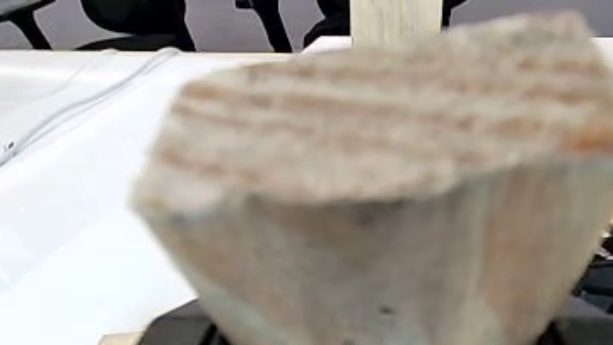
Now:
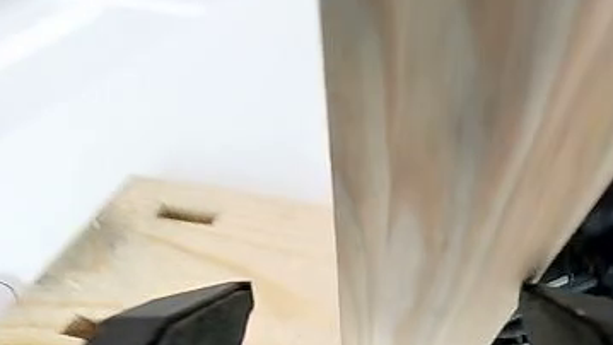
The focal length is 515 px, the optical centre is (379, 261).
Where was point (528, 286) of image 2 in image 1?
on the gripper
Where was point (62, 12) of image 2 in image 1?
[110, 124]
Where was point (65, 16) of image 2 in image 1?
[113, 127]
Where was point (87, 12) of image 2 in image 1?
[132, 122]
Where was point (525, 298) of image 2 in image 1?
on the gripper
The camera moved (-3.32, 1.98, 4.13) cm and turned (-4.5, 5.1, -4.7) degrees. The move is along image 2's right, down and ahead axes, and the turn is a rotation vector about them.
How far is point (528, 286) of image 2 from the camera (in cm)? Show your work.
Match in image 1: it moves with the camera, so can't triangulate
Estimated depth ≈ 9.1 cm
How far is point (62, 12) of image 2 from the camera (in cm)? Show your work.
Match in image 1: (110, 124)
Lens distortion: small
Corrected for the turn = (110, 124) rotated by (4.5, -5.1, 4.7) degrees = (55, 46)
Shift in y = 46 − 12 = 34 px
Pixels from centre = 46 − 261 = -215 px
Depth = (focal length × move down − pixels from centre × move ahead) ÷ shift = (515 × 1.98 − (-215) × 4.13) ÷ 34 = (1019.7 − (-887.95)) ÷ 34 = 1907.65 ÷ 34 = 56.1 cm
